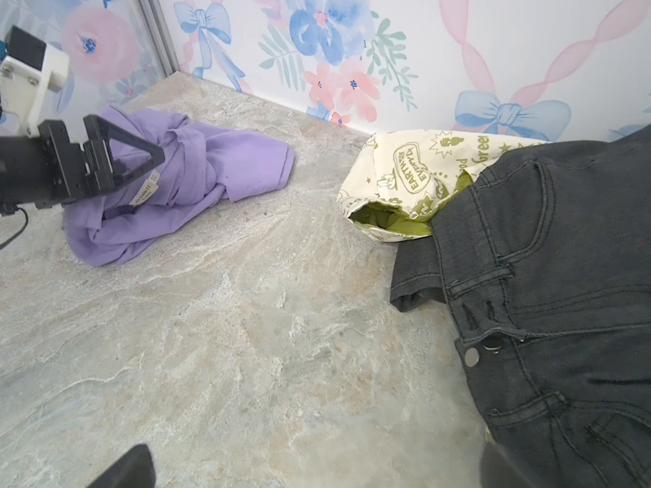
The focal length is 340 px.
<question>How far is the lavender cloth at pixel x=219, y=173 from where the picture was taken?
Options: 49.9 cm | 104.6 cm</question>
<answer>49.9 cm</answer>
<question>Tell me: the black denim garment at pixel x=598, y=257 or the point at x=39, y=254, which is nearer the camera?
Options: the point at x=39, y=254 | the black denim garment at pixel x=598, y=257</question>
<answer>the black denim garment at pixel x=598, y=257</answer>
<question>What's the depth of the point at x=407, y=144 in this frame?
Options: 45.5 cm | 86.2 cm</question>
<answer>45.5 cm</answer>
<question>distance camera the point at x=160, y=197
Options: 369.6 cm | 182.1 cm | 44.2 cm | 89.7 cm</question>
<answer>44.2 cm</answer>
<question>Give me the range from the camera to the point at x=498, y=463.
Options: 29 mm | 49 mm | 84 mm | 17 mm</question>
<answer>84 mm</answer>
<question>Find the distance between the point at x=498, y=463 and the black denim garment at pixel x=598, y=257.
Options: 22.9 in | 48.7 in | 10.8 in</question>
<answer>10.8 in</answer>
